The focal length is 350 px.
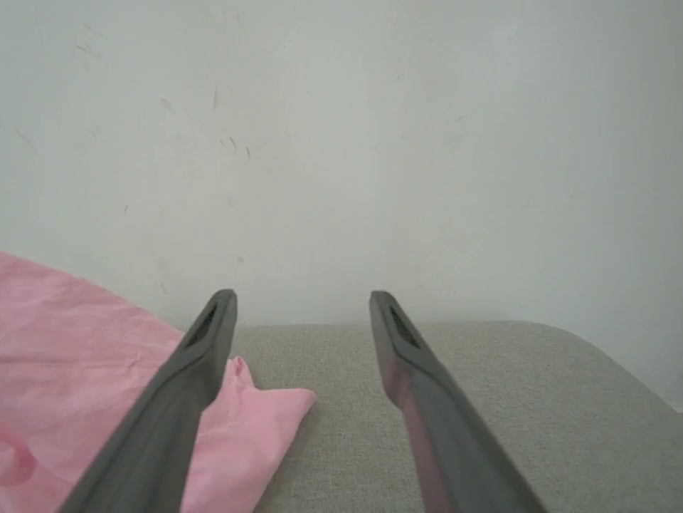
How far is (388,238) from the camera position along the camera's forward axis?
511mm

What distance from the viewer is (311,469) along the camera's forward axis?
0.238 m

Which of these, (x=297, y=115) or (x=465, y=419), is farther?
(x=297, y=115)

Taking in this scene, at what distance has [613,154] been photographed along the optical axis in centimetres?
48.5

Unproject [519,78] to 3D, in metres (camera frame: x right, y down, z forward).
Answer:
(0.211, -0.212, 0.436)

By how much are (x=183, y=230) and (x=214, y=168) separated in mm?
103

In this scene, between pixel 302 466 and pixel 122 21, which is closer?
pixel 302 466

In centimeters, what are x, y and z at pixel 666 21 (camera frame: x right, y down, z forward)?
(37.8, -27.3, 42.1)

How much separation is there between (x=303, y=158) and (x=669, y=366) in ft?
2.421

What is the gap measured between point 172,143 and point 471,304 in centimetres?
49.1

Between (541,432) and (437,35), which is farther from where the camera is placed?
(437,35)

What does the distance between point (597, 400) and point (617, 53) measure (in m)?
0.394

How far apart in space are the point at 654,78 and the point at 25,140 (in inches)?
31.40

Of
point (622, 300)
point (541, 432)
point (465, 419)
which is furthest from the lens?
point (622, 300)

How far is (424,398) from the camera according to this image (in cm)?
7.4

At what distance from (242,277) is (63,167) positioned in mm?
283

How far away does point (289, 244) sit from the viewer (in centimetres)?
50.2

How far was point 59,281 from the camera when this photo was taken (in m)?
0.227

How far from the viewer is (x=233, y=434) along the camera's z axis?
9.36 inches

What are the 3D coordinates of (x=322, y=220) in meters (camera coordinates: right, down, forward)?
(-0.028, -0.050, 0.491)

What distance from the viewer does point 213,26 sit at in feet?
1.260

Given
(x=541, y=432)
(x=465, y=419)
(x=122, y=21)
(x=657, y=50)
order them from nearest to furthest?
(x=465, y=419)
(x=541, y=432)
(x=122, y=21)
(x=657, y=50)

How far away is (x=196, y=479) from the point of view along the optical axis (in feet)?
0.664
